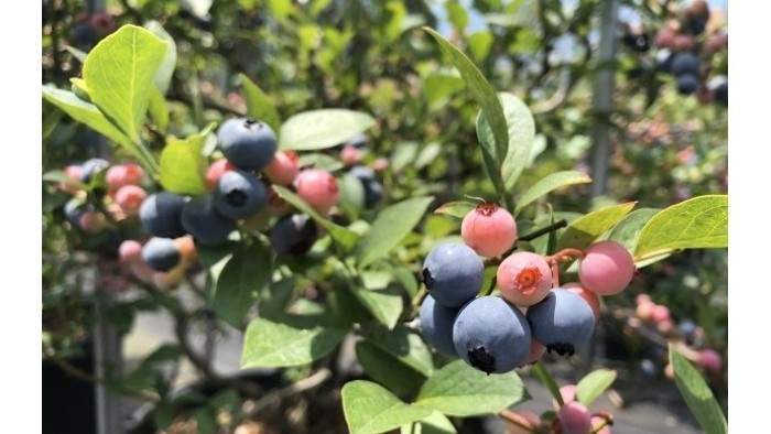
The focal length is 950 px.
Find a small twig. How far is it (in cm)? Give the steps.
Pixel: (290, 391)
Endpoints: (247, 413), (330, 371)
Span in the image = sqrt((330 - 247)^2 + (413 - 371)^2) = 93 px
Real span ≈ 4.6 cm
Depth = focal length * real span / span in the image = 950 * 4.6 / 93 = 47.0 cm
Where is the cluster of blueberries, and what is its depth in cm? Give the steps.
Pixel: (219, 204)
Endpoints: (74, 224), (373, 175)
Span in the image = sqrt((373 - 74)^2 + (224 - 175)^2) = 303 px
Real span ≈ 8.1 cm
Depth = focal length * real span / span in the image = 950 * 8.1 / 303 = 25.4 cm
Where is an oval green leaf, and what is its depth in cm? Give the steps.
Pixel: (125, 75)
Endpoints: (118, 126), (131, 25)
Span in the image = sqrt((131 - 118)^2 + (126 - 25)^2) = 102 px
Real span ≈ 2.3 cm
Depth = focal length * real span / span in the image = 950 * 2.3 / 102 = 21.4 cm
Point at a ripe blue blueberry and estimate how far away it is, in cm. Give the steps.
Pixel: (491, 335)
Endpoints: (460, 310), (524, 361)
Span in the image = sqrt((524 - 460)^2 + (361 - 310)^2) = 82 px
Real span ≈ 1.6 cm
Depth = focal length * real span / span in the image = 950 * 1.6 / 82 = 18.5 cm
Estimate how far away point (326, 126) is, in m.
0.275
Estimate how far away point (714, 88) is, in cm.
44.5
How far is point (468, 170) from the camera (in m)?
0.513
